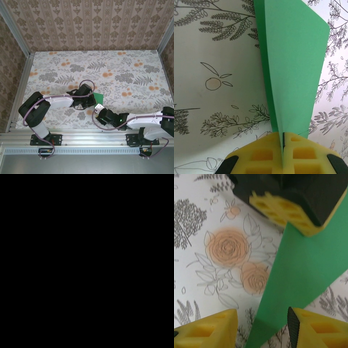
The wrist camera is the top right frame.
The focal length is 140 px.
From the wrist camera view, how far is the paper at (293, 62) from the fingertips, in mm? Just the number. 56
